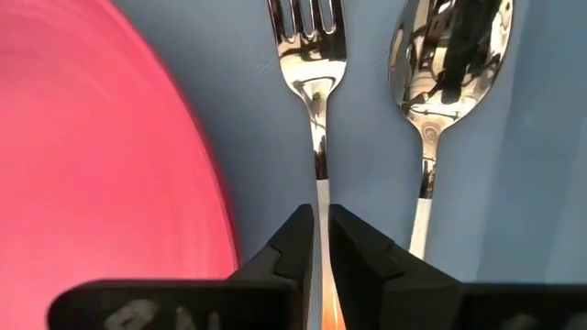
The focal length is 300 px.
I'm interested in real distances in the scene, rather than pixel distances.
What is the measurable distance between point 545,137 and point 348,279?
0.074m

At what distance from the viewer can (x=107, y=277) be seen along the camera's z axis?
0.466 ft

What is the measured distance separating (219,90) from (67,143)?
0.079 metres

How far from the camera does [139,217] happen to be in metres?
0.130

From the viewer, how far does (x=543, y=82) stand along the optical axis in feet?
0.296

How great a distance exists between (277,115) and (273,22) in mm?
33

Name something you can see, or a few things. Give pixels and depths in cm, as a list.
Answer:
- fork [311, 73]: 10.6 cm
- spoon [440, 73]: 9.3 cm

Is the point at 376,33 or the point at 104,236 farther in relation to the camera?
the point at 104,236

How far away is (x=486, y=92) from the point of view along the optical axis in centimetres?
9.4

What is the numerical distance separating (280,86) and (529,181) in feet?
0.296

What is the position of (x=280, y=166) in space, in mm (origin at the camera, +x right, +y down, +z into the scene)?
(-5, 0, 119)

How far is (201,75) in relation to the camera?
4.71 inches

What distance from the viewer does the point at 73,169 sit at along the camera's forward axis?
138 mm

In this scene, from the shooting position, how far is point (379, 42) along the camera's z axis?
0.102 m

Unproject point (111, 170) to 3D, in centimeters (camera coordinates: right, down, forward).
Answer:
(-8.0, 0.2, 13.1)

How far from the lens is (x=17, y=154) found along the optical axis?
144mm

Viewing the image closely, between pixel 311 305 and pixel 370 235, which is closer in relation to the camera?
pixel 370 235

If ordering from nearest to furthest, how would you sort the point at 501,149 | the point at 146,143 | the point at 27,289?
the point at 501,149 < the point at 146,143 < the point at 27,289
